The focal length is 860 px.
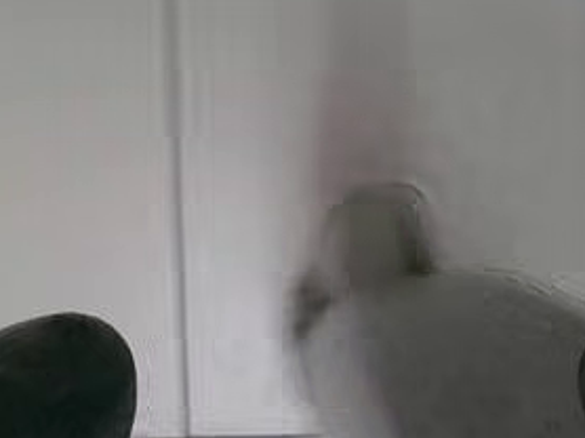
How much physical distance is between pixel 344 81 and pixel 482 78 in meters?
0.098

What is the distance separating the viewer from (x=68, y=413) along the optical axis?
83mm

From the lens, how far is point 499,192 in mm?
618

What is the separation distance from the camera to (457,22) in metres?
0.616

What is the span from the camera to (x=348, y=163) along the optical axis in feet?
2.037

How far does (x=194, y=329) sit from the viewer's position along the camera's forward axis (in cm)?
63.4

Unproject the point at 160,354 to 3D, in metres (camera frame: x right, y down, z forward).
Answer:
(-0.099, 0.102, 0.634)

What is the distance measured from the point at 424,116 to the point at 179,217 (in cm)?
19.0

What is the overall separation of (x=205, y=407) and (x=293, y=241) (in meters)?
0.144

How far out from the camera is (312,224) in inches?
24.56

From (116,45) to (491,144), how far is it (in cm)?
27.8

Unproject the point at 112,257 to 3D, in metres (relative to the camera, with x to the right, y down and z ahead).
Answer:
(-0.133, 0.030, 0.632)

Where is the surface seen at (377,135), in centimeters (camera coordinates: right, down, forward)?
(6.1, -5.8, 61.9)

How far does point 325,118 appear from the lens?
0.621 m

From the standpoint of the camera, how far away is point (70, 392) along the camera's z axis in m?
0.084

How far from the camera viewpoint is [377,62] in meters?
0.619
